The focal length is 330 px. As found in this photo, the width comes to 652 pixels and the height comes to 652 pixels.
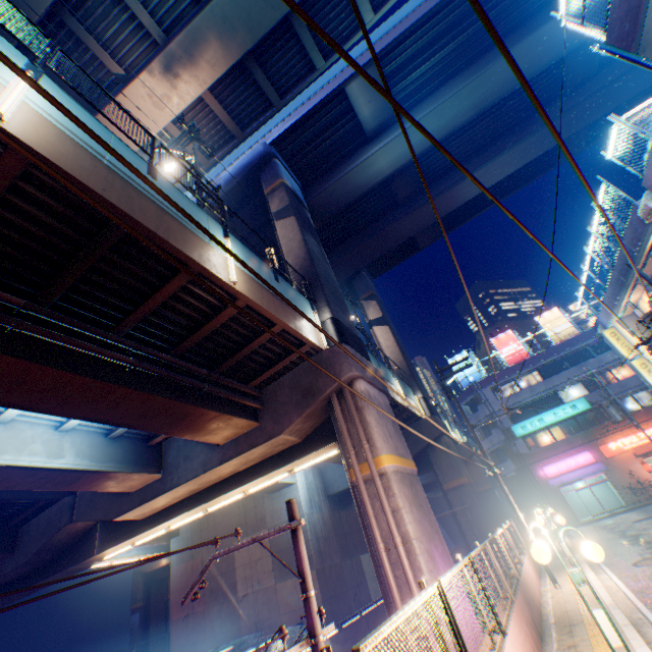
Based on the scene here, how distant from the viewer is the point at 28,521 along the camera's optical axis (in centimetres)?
1814

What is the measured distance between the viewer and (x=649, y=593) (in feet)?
30.5

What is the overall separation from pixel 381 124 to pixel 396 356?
55.9 ft

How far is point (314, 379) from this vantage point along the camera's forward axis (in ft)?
39.6

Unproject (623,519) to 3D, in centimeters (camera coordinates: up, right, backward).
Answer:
(-1443, 2228, -2438)

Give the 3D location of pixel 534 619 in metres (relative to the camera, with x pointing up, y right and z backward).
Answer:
(-7.64, 5.41, -8.47)

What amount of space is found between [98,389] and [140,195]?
194 inches

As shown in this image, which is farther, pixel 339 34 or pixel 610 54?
pixel 339 34

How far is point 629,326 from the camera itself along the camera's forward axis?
77.4 ft

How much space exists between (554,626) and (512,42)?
28.5 metres

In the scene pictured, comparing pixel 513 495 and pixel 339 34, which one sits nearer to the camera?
pixel 339 34

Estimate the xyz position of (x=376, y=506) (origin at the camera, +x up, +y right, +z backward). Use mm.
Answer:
(-5465, 1524, -9852)

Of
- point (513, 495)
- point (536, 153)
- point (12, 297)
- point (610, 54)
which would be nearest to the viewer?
point (12, 297)

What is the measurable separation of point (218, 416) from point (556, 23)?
28.6 m

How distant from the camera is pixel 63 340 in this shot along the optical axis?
7375 millimetres

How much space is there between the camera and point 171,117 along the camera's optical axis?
1695 centimetres

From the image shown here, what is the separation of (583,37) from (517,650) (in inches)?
1211

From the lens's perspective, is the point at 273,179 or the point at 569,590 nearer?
the point at 569,590

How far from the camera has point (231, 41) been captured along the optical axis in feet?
50.1

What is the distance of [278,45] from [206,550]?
32.0 m

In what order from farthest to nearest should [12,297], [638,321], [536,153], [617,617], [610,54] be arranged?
[536,153] > [638,321] > [610,54] > [617,617] > [12,297]

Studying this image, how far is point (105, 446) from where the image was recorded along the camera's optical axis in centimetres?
1264

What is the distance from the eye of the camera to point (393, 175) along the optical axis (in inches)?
963
